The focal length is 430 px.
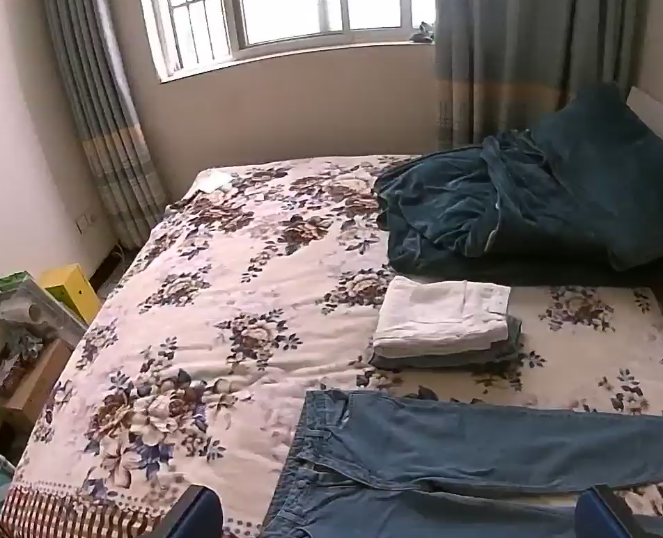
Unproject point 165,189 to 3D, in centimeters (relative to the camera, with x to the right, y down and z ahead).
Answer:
(-104.0, -53.3, 251.9)

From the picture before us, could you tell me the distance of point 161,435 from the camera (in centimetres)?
80.8

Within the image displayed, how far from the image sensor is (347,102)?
6.569ft

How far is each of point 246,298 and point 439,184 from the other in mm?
684

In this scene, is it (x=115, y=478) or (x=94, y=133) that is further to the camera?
(x=94, y=133)

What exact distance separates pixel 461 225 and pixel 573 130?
0.647m

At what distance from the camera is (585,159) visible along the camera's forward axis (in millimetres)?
1204

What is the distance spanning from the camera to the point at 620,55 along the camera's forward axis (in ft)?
4.603

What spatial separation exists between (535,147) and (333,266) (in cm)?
85.7

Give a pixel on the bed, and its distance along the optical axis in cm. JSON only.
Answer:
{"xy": [173, 321], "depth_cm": 109.7}

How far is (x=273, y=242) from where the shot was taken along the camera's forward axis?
4.330 feet

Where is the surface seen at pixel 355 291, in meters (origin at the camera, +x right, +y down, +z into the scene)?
(0.060, 0.056, 1.074)

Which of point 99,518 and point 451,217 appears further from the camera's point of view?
point 451,217

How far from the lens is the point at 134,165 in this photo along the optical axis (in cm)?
235.2

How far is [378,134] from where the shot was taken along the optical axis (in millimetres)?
2049

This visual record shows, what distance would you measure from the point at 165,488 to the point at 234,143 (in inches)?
75.10

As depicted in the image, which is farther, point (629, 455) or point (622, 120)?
point (622, 120)

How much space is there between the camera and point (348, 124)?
205.6cm
